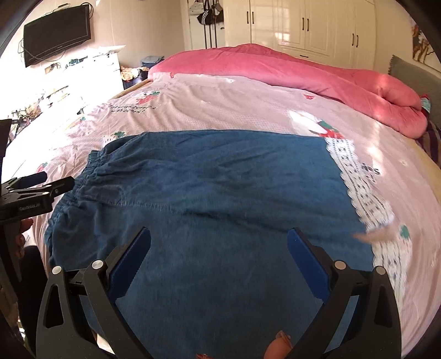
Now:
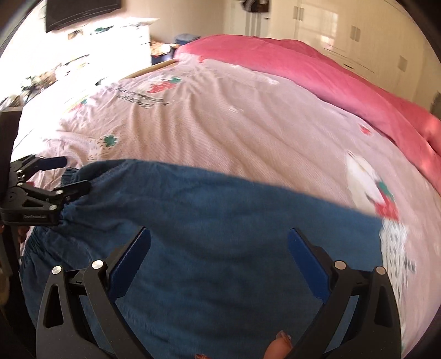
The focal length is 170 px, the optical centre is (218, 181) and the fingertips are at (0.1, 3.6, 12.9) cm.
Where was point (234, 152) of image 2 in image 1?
[209, 121]
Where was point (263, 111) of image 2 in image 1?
[225, 100]
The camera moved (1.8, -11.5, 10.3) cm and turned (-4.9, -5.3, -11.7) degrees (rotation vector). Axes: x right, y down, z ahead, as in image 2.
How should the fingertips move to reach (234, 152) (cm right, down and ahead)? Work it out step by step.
In image 1: (209, 121)
Lens distortion: too large to triangulate
Estimated depth ≈ 23.6 cm
Right of the camera ≈ 2.3 cm
Down from the camera ≈ -4.2 cm
Offset = (right, down, depth) - fingertips = (2.3, -4.2, 23.6) - (0.1, 3.6, 12.9) = (2.2, -7.8, 10.7) cm
Between the fingers? no
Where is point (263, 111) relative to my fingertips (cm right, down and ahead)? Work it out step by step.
In image 1: (225, 100)
Lens distortion: too large to triangulate
Estimated depth ≈ 31.1 cm
Right of the camera ≈ 9.0 cm
Down from the camera ≈ -14.2 cm
Offset = (right, down, depth) - fingertips = (9.0, -14.2, 31.1) - (0.1, 3.6, 12.9) = (8.9, -17.8, 18.2) cm
Between the fingers? no
